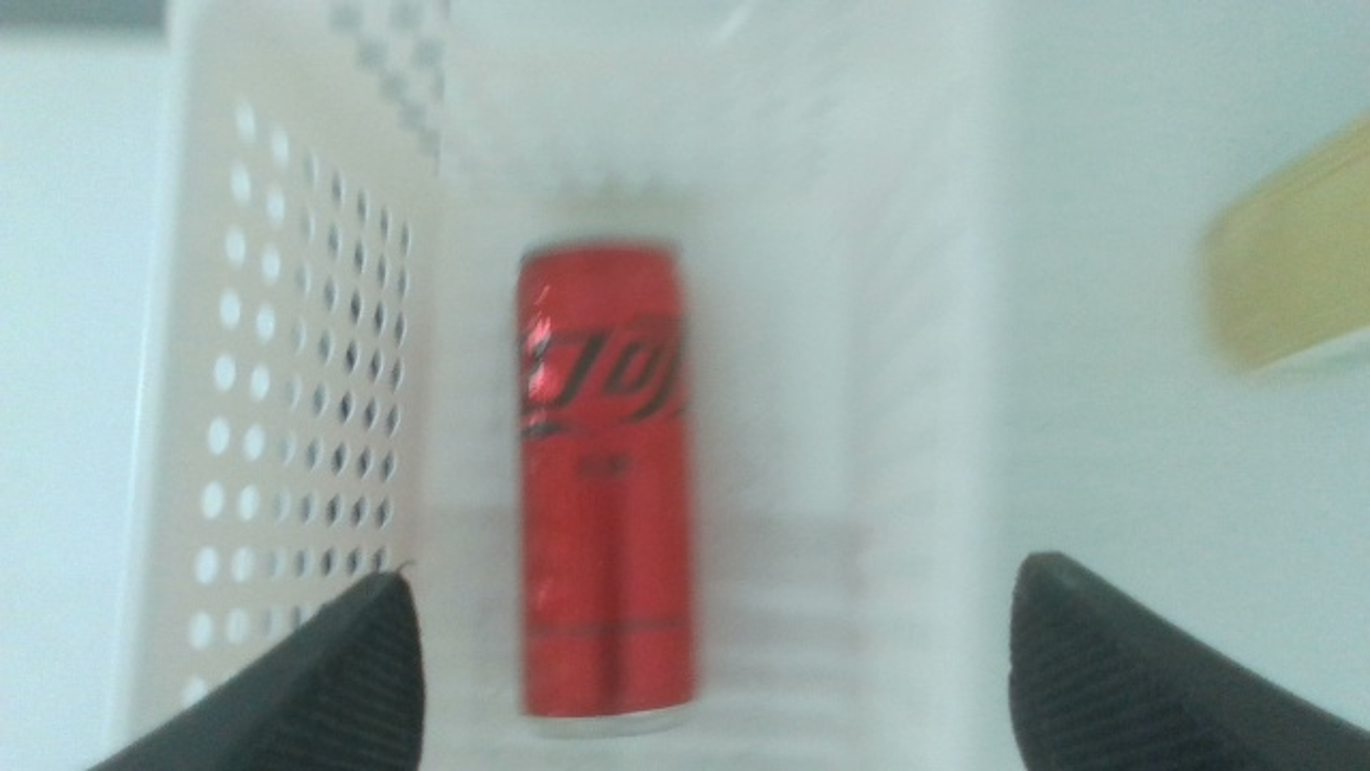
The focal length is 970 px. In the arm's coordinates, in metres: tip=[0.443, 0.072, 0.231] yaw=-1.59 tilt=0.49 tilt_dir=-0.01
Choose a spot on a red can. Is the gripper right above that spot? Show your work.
Red can: pixel (606, 482)
Spot straight below the gripper: (707, 558)
Error right in the picture ≈ -0.026 m
Error up in the picture ≈ 0.023 m
Picture right, in the arm's axes = (cos(yaw), sin(yaw)) = (cos(-1.59), sin(-1.59)) = (-0.019, -1.000)
Picture up, in the arm's axes = (-sin(yaw), cos(yaw)) = (1.000, -0.019)
Move = error right × picture right + error up × picture up = -0.026 × (-0.019, -1.000) + 0.023 × (1.000, -0.019) = (0.023, 0.026) m
Target = tip + move = (0.443, 0.072) + (0.023, 0.026) = (0.466, 0.098) m
Distance to move = √(0.023² + 0.026²) = 0.035 m
Lined up (within 0.02 m)? 0.035 ≥ 0.02, so no
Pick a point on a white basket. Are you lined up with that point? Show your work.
White basket: pixel (279, 429)
Spot straight below the gripper: (707, 558)
Error right in the picture ≈ -0.103 m
Error up in the picture ≈ 0.038 m
Picture right, in the arm's axes = (cos(yaw), sin(yaw)) = (cos(-1.59), sin(-1.59)) = (-0.019, -1.000)
Picture up, in the arm's axes = (-sin(yaw), cos(yaw)) = (1.000, -0.019)
Move = error right × picture right + error up × picture up = -0.103 × (-0.019, -1.000) + 0.038 × (1.000, -0.019) = (0.040, 0.102) m
Target = tip + move = (0.443, 0.072) + (0.040, 0.102) = (0.483, 0.174) m
Distance to move = √(0.040² + 0.102²) = 0.110 m
Lined up (within 0.02 m)? 0.110 ≥ 0.02, so no
